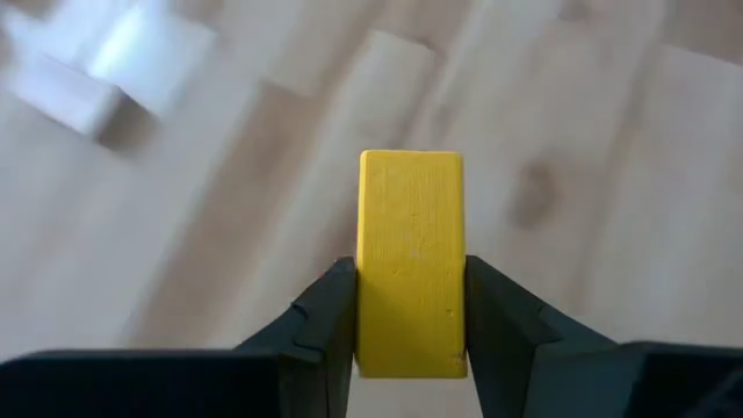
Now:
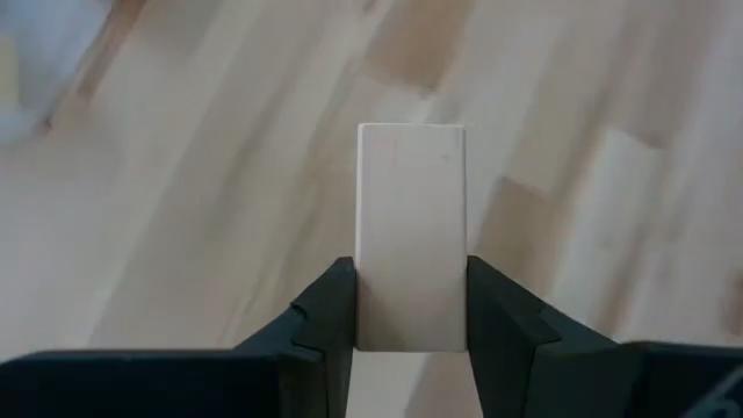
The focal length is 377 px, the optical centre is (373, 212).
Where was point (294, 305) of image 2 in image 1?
on the gripper
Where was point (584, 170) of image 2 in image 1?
[339, 77]
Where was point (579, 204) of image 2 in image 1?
[331, 106]
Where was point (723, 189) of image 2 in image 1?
[496, 85]
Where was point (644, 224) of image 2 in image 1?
[401, 121]
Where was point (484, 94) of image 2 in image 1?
[252, 27]
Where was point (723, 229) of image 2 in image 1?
[496, 122]
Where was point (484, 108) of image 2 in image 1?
[250, 37]
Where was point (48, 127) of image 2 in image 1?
out of view
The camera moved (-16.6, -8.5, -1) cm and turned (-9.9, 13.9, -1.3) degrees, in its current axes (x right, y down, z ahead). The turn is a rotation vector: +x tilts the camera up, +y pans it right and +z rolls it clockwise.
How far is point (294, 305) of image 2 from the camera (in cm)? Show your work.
In image 1: it moves with the camera, so can't triangulate
Depth ≈ 7.5 cm
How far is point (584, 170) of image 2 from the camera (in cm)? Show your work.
In image 1: (339, 77)
Lens distortion: small
With the camera's turn undone = (339, 77) rotated by (9.9, -13.9, 1.3) degrees = (240, -15)
Disparity in x = 240 - 584 = -344 px
Pixels from centre = 240 - 373 = -133 px
Depth = (focal length × move right - pixels from centre × move ahead) / disparity = (377 × (-16.6) - (-133) × (-1)) / (-344) = (-6258.2 - 133) / (-344) = -6391.2 / (-344) = 18.6 cm
